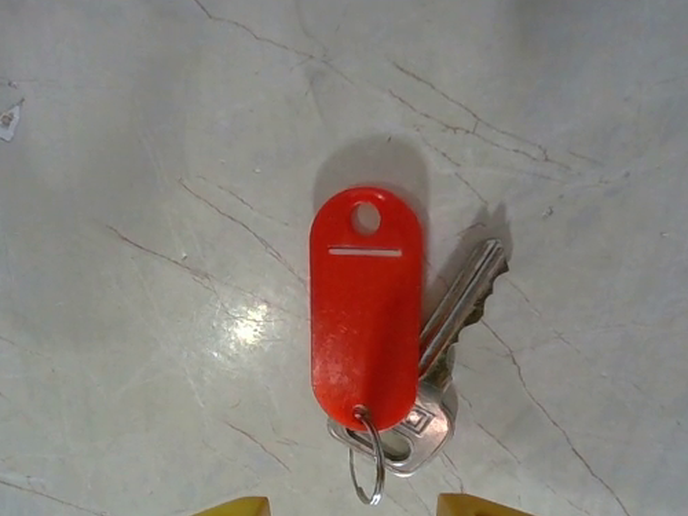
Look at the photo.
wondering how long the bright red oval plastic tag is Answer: 43 mm
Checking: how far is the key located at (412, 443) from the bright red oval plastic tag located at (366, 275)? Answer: 38 mm
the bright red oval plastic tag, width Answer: 21 mm
